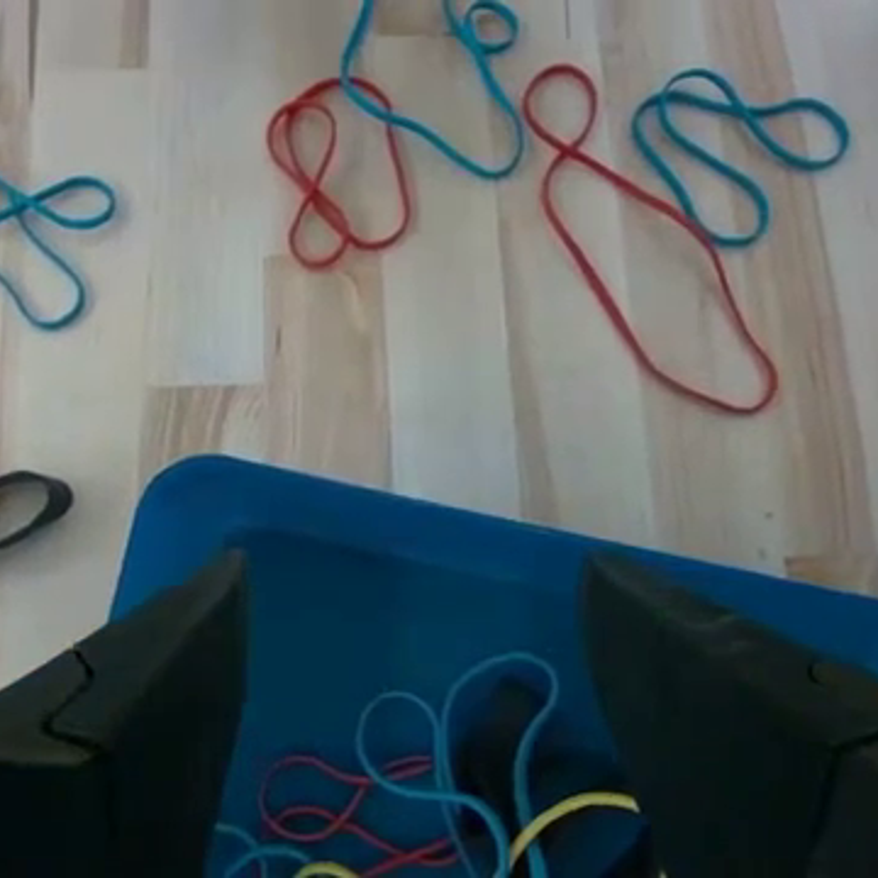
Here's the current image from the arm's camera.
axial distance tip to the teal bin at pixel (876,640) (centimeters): 10.4
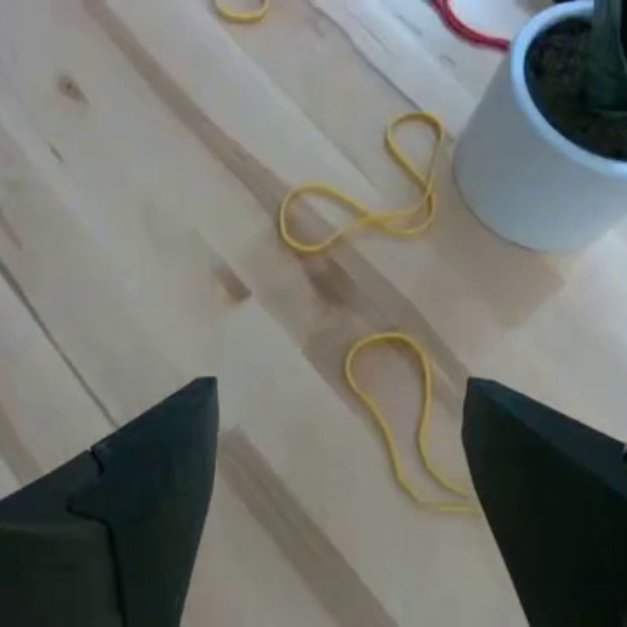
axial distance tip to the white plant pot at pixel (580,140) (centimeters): 15.2
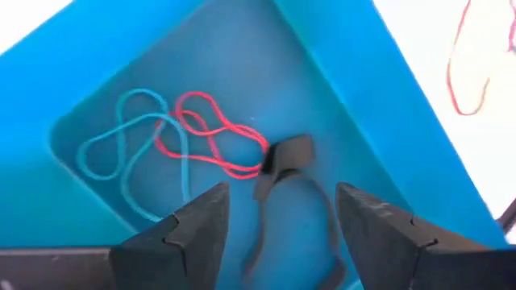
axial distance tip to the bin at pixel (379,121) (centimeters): 6.8
